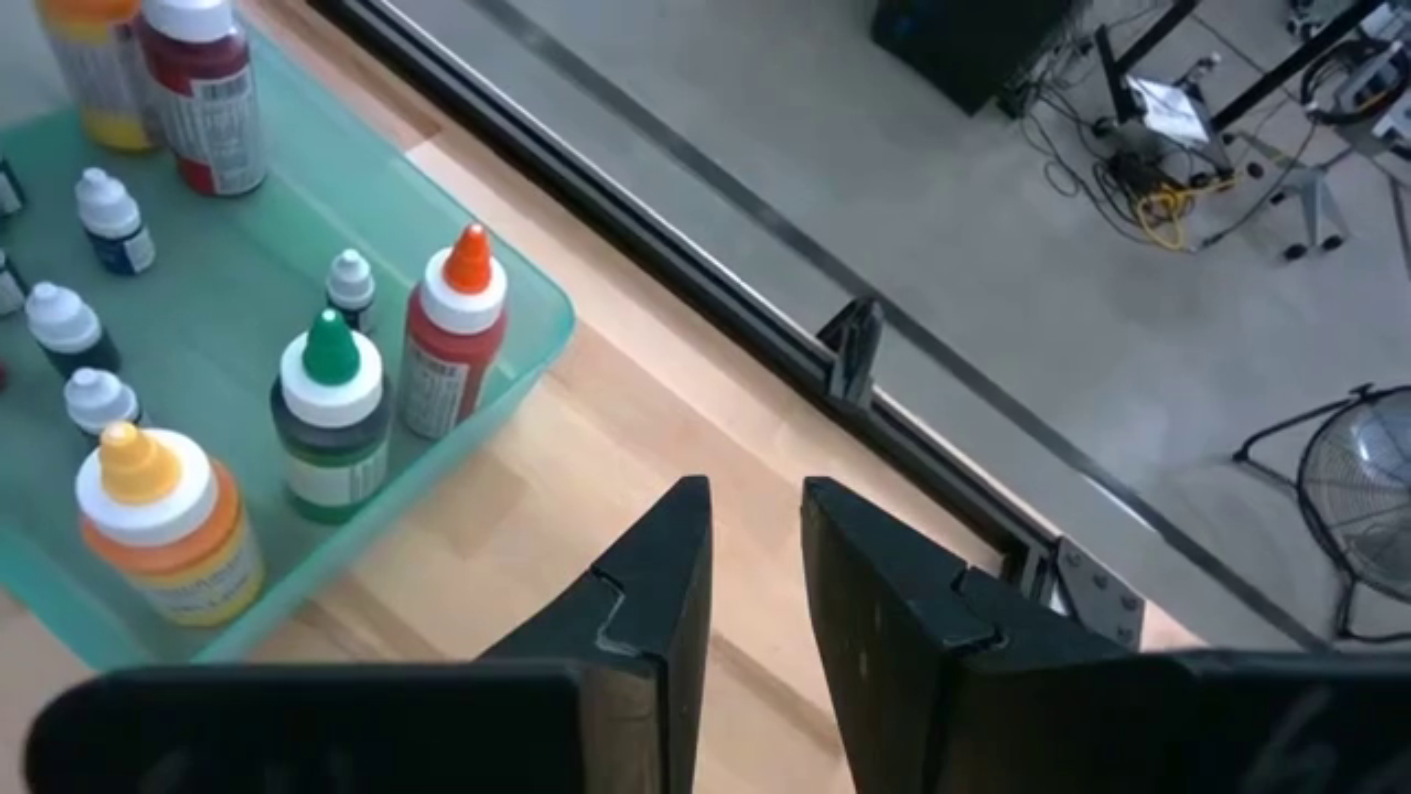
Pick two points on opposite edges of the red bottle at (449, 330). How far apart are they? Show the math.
Actual size ≈ 3.3 cm
Opposite edges: (405, 326), (504, 337)
Apparent size = √((504 − 405)² + (337 − 326)²) = 100 px
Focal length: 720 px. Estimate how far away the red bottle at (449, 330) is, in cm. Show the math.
Depth = focal length × actual size / apparent size = 720 × 3.3 / 100 = 23.8 cm
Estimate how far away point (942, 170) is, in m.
2.30
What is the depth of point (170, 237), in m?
0.30
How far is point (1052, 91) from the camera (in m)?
2.91
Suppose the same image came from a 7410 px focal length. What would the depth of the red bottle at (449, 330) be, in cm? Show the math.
Depth = focal length × actual size / apparent size = 7410 × 3.3 / 100 = 244.5 cm
